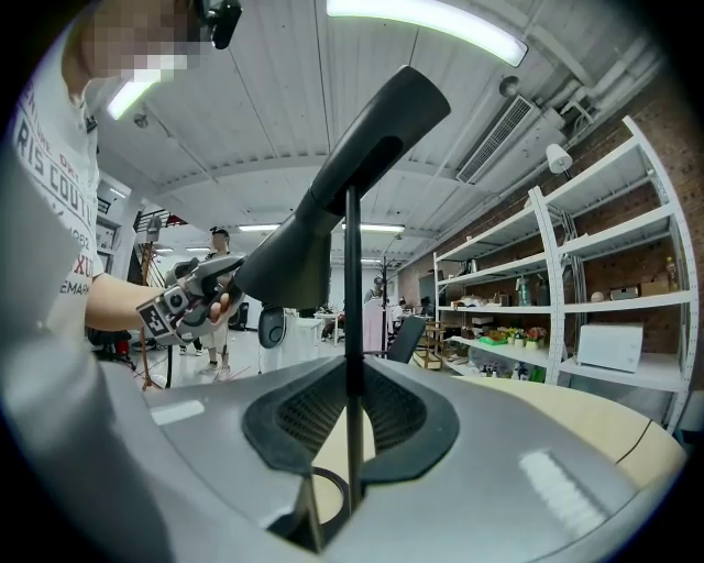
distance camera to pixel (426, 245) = 437 centimeters
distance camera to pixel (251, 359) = 244 centimeters
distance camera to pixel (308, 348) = 221 centimeters
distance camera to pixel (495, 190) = 168 centimeters
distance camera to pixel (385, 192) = 260 centimeters
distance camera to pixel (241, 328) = 435 centimeters
